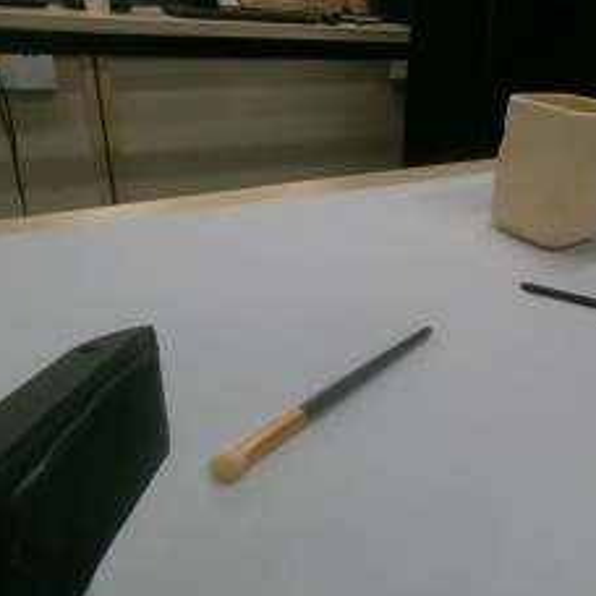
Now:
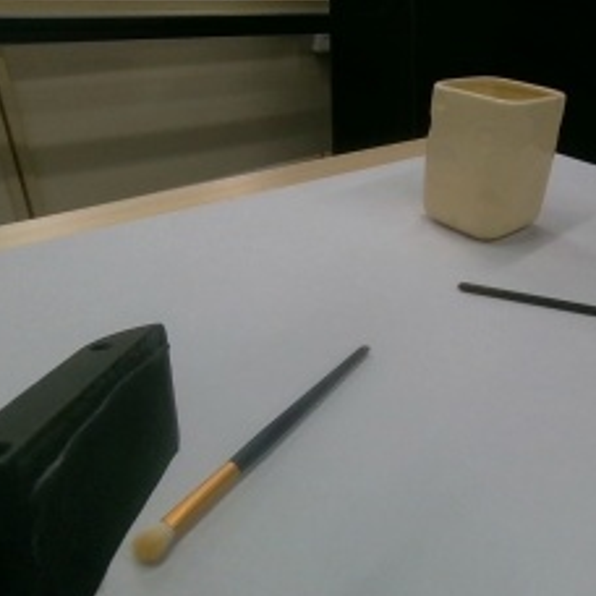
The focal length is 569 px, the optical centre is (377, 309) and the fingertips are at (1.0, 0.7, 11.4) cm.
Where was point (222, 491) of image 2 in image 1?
[290, 432]
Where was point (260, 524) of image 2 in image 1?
[323, 463]
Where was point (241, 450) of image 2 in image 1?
[311, 399]
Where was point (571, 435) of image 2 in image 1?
out of view
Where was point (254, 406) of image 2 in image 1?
[321, 368]
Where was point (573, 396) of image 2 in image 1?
out of view
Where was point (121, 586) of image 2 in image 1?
[199, 498]
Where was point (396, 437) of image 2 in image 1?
[451, 408]
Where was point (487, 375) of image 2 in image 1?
[543, 364]
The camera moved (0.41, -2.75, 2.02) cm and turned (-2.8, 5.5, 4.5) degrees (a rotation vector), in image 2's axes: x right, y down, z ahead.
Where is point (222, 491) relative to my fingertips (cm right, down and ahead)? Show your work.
Match in image 1: (290, 432)
Lens distortion: small
Without the rotation = (290, 432) rotated by (2.8, -5.5, -4.5) degrees = (243, 414)
Disparity in y = 414 - 491 = -77 px
Pixels from centre = 414 - 309 = 105 px
Depth = (focal length * move down - pixels from centre * move ahead) / disparity = (569 * (-2.75) - 105 * 2.02) / (-77) = (-1564.75 - 212.1) / (-77) = -1776.85 / (-77) = 23.1 cm
Right of the camera = (x - centre x) * depth / focal length = (222 - 377) * 23.1 / 569 = -6.3 cm
Down from the camera = (y - centre y) * depth / focal length = (491 - 309) * 23.1 / 569 = 7.4 cm
From the fingertips = (right, down, depth) - fingertips = (-6.3, 7.4, 23.1) - (1.0, 0.7, 11.4) = (-7.3, 6.7, 11.7) cm
Between the fingers? no
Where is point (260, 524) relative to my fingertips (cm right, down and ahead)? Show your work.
Match in image 1: (323, 463)
Lens distortion: small
Without the rotation = (323, 463) rotated by (2.8, -5.5, -4.5) degrees = (280, 441)
Disparity in y = 441 - 524 = -83 px
Pixels from centre = 441 - 309 = 132 px
Depth = (focal length * move down - pixels from centre * move ahead) / disparity = (569 * (-2.75) - 132 * 2.02) / (-83) = (-1564.75 - 266.64) / (-83) = -1831.39 / (-83) = 22.1 cm
Right of the camera = (x - centre x) * depth / focal length = (260 - 377) * 22.1 / 569 = -4.5 cm
Down from the camera = (y - centre y) * depth / focal length = (524 - 309) * 22.1 / 569 = 8.4 cm
From the fingertips = (right, down, depth) - fingertips = (-4.5, 8.4, 22.1) - (1.0, 0.7, 11.4) = (-5.5, 7.7, 10.7) cm
Between the fingers? no
